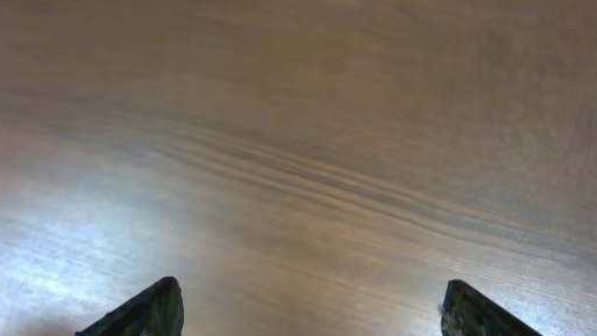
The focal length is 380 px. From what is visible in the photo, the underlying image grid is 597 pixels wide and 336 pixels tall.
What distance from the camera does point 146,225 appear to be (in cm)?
38.6

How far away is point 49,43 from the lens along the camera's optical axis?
392 mm

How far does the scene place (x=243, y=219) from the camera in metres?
0.358

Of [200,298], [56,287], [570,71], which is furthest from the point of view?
[56,287]

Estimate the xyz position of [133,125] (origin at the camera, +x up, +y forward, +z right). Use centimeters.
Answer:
(4.2, 37.7, -16.3)

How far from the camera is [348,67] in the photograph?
0.318m

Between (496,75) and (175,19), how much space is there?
0.942 ft

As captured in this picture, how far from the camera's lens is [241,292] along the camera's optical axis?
36.8 cm

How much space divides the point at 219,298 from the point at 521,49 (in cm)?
34.7

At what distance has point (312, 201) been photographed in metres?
0.339

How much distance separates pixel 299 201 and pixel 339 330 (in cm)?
12.7

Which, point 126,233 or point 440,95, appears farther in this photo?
point 126,233

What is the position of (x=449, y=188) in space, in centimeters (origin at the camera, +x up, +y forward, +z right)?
(-1.7, 30.8, 12.6)

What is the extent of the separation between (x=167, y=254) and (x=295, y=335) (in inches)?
5.94

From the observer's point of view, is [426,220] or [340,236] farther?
[340,236]

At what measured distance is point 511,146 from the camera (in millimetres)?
292

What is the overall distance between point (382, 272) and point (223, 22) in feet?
0.872

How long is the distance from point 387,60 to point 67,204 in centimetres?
35.8

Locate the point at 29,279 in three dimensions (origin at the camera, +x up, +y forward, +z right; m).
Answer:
(-0.126, 0.433, -0.303)

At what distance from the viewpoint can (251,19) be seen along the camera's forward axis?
1.100 feet

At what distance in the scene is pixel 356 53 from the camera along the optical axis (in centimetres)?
31.5

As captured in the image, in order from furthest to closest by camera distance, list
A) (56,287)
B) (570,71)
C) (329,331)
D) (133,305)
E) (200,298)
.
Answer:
(56,287), (200,298), (329,331), (570,71), (133,305)

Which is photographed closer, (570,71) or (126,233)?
(570,71)
